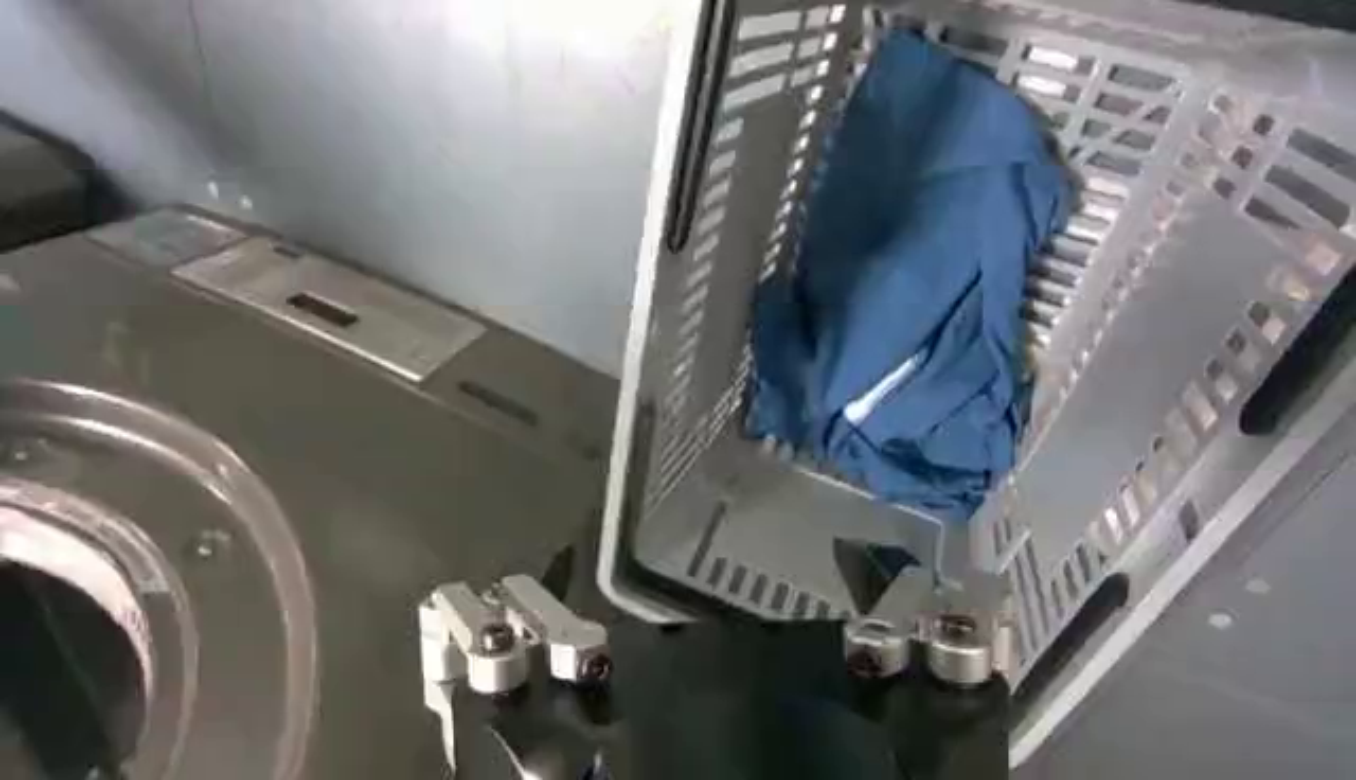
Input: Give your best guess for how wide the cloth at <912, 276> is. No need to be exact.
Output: 16 centimeters
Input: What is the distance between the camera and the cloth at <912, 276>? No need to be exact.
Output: 46 centimeters
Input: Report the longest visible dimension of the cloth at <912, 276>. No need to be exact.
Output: 29 centimeters
